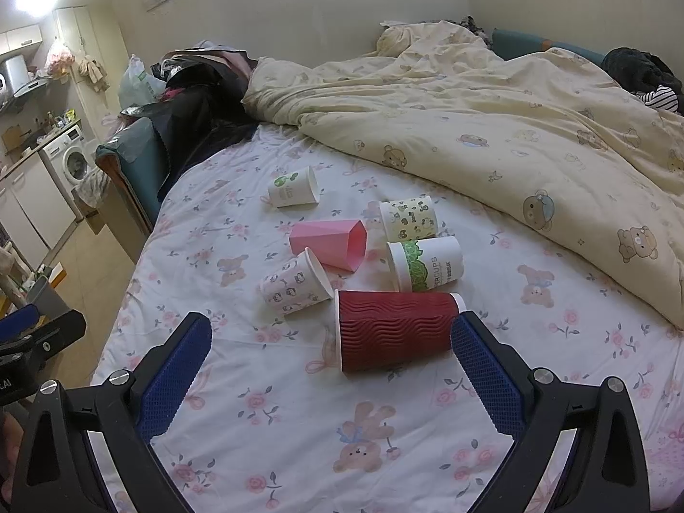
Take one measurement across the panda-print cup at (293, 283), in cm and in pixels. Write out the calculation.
True size ~ 5.5 cm
Edge pixels: (283, 265), (306, 307)
Size in the image = sqrt((306 - 283)**2 + (307 - 265)**2) = 48 px
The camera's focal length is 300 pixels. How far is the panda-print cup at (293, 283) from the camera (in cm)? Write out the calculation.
Distance = focal length * true size / size in the image = 300 * 5.5 / 48 = 34.4 cm
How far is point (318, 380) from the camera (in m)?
0.283
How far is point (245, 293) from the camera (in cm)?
39.6
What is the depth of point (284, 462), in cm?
21.3
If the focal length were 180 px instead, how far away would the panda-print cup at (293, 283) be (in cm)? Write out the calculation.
Distance = focal length * true size / size in the image = 180 * 5.5 / 48 = 20.6 cm
